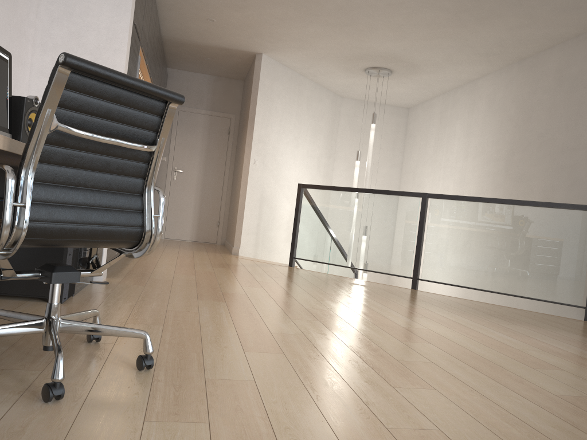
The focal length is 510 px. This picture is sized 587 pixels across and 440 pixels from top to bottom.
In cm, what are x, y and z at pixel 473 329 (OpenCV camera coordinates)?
(119, 73, 337)

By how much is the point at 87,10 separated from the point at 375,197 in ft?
10.9

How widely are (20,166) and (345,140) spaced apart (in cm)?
749

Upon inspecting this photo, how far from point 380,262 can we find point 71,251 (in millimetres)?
3479

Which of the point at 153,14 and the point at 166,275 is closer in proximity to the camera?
the point at 166,275

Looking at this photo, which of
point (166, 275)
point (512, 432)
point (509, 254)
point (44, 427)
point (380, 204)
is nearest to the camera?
point (44, 427)

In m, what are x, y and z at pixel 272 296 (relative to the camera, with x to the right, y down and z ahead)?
(-0.16, 0.57, 3.77)

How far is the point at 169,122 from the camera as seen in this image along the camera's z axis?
5.89 ft

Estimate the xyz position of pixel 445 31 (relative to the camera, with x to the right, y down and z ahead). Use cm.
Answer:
(158, -196, 528)

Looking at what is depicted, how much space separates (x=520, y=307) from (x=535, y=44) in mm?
2782

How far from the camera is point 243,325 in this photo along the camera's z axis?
107 inches

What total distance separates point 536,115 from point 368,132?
3516 mm

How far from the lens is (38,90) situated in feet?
11.3

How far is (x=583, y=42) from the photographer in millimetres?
4937

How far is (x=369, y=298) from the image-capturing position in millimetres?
4223

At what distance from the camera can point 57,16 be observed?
3.46m

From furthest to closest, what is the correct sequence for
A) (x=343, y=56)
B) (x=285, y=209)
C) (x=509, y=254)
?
1. (x=285, y=209)
2. (x=343, y=56)
3. (x=509, y=254)

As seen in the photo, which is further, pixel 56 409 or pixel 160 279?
pixel 160 279

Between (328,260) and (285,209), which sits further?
(285,209)

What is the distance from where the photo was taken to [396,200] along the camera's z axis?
5.41 m

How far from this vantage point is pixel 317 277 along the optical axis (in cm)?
536

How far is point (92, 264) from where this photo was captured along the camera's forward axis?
6.29 ft

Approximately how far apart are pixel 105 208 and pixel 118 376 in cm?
57
